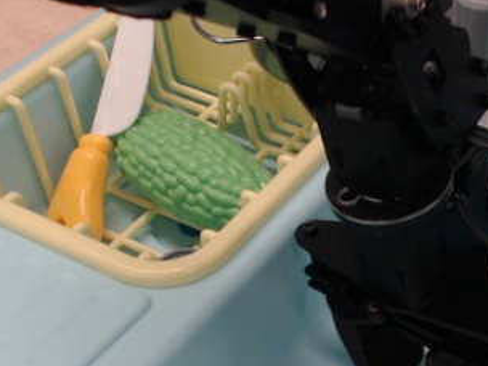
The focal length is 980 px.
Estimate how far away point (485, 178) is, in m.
0.32
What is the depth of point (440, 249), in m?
0.31
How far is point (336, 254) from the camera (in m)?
0.35
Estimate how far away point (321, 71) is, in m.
0.29
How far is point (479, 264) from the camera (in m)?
0.33
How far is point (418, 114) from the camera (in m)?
0.26
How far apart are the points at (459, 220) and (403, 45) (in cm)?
8.4
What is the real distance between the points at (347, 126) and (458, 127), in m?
0.03
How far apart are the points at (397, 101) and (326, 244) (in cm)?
9.3
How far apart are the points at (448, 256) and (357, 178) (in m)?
0.05
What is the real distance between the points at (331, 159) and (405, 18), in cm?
6.1
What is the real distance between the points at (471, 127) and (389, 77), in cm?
3.1
